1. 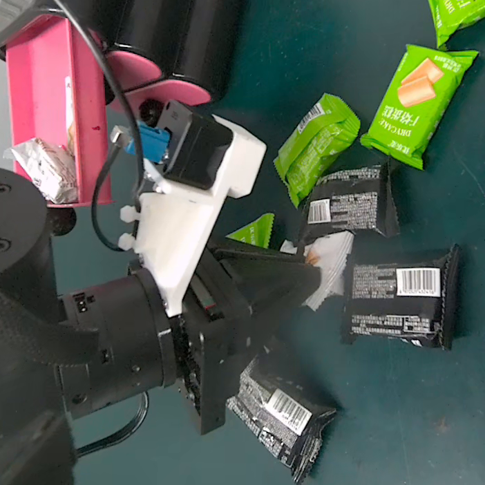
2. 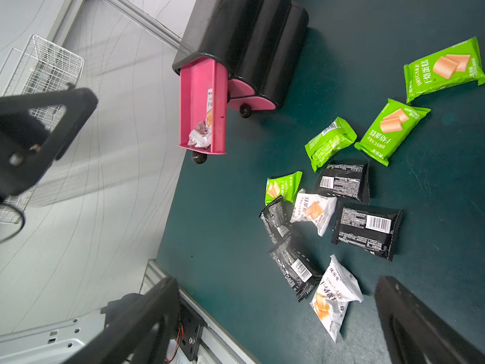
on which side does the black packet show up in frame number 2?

Right

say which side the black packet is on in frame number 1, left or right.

Right

